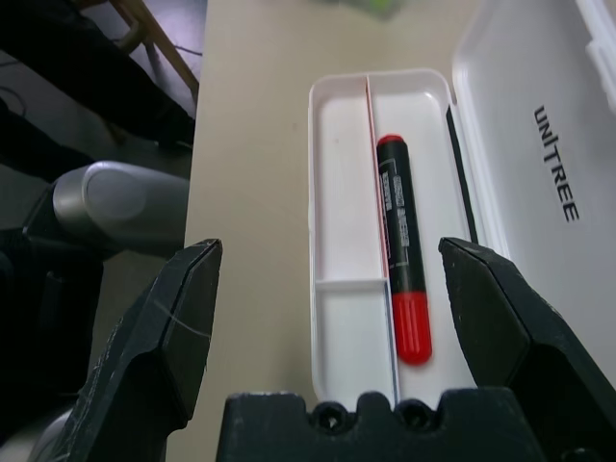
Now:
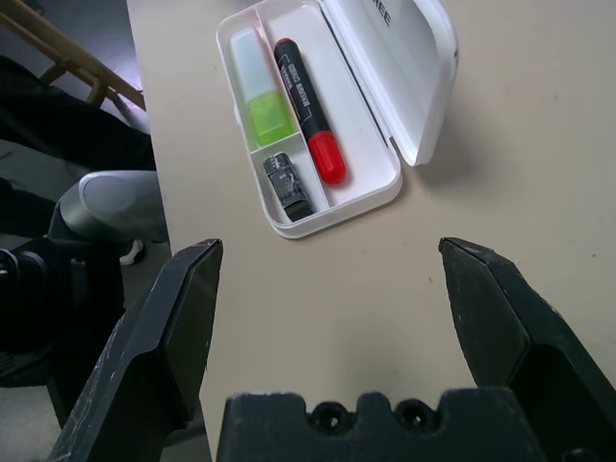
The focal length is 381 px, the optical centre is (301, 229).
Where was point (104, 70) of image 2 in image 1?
[148, 17]
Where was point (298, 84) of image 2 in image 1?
[401, 209]
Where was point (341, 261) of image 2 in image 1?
out of view
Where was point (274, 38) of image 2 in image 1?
[379, 125]
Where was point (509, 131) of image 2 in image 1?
out of view
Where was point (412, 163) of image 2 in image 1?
hidden
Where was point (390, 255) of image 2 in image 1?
out of view
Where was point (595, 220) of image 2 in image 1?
out of view
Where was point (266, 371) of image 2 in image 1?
out of view
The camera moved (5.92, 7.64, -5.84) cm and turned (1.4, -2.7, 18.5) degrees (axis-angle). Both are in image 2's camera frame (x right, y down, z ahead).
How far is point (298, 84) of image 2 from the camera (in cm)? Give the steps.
Same point in image 1: (401, 209)
Lens distortion: small
Corrected for the turn = (401, 209) rotated by (-1.4, 2.7, -18.5) degrees = (410, 184)
Parallax in x = 410 − 298 = 112 px
Pixels from centre = 410 − 301 = 109 px
Depth = (focal length × move right − pixels from centre × move ahead) ÷ parallax = (381 × 5.92 − 109 × (-5.84)) ÷ 112 = (2255.52 − (-636.56)) ÷ 112 = 2892.08 ÷ 112 = 25.8 cm
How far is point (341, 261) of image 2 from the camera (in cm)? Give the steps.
Same point in image 1: out of view, so can't triangulate
Estimated depth ≈ 22.2 cm
